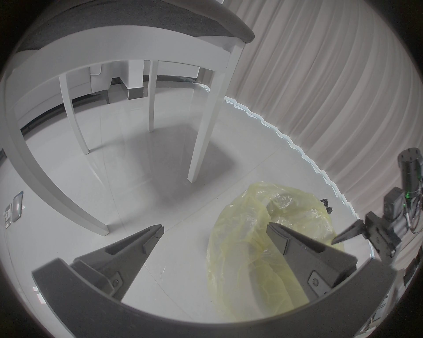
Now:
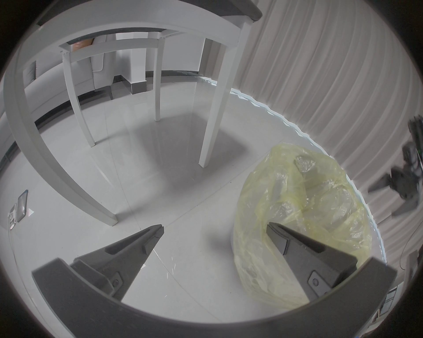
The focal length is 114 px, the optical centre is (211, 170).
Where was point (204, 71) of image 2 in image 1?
[202, 78]
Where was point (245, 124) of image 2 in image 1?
[238, 137]
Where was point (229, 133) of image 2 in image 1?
[220, 147]
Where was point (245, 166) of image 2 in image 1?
[233, 181]
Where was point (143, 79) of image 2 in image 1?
[140, 85]
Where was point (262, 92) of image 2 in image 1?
[257, 103]
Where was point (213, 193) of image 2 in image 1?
[199, 209]
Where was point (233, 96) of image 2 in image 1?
[229, 105]
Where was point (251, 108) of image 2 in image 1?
[245, 118]
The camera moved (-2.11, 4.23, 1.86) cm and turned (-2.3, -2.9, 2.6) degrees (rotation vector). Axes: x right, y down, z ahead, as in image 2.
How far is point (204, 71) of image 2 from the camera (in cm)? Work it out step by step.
Match in image 1: (202, 78)
Lens distortion: too large to triangulate
Depth by eye ≈ 151.6 cm
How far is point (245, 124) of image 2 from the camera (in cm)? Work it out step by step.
Match in image 1: (238, 137)
Lens distortion: small
Without the rotation = (238, 137) rotated by (2.3, 2.9, -2.6) degrees = (243, 130)
Shift in y = 130 - 124 = 6 px, too small to triangulate
Depth by eye ≈ 73.6 cm
